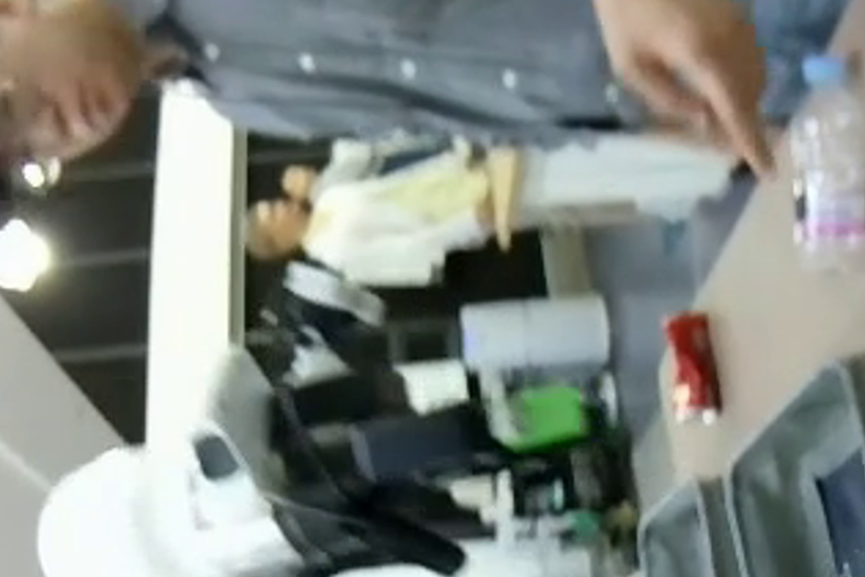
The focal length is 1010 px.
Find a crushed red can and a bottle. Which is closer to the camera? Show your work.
Crushed red can: at (685, 331), depth ≈ 117.8 cm
Bottle: at (827, 138), depth ≈ 73.0 cm
Comparison: 73.0 < 117.8
Closer to the camera: bottle
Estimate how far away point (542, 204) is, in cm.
336.0
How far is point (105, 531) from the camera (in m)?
0.545
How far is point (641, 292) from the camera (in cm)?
473.8
